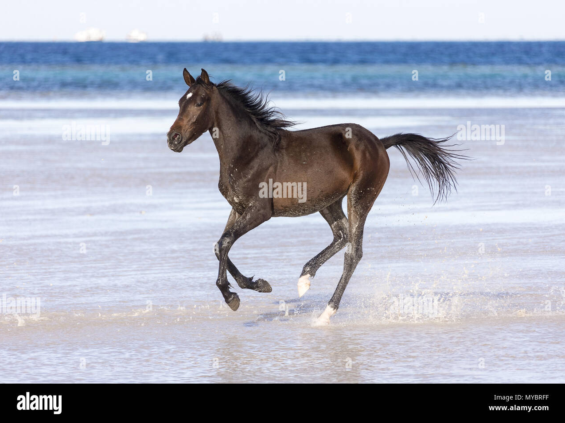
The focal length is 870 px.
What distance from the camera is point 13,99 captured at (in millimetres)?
29690

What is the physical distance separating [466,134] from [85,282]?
1243 centimetres

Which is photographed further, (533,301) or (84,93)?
(84,93)

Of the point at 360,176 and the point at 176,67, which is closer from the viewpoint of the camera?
the point at 360,176

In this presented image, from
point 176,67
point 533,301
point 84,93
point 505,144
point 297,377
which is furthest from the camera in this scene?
point 176,67

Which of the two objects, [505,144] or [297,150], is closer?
[297,150]

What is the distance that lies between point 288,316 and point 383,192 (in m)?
5.59

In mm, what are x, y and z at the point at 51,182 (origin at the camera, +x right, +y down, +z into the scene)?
(-3394, -432, 12735)

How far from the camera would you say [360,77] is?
4369 cm

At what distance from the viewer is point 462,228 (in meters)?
9.77

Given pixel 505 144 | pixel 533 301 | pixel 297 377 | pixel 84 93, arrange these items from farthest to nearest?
pixel 84 93 → pixel 505 144 → pixel 533 301 → pixel 297 377

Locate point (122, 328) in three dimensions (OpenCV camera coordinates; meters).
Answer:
(-1.15, 0.84, 6.22)

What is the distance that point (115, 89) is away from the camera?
3525 centimetres

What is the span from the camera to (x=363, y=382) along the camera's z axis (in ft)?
16.5

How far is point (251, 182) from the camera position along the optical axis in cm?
670

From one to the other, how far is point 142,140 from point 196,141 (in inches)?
52.8

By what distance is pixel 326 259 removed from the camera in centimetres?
714

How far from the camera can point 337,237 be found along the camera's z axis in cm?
738

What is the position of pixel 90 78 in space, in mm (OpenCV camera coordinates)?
(-9529, -6620, 43002)

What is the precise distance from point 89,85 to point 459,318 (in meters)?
32.8

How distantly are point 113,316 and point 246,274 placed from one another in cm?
160

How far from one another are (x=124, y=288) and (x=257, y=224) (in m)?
1.40
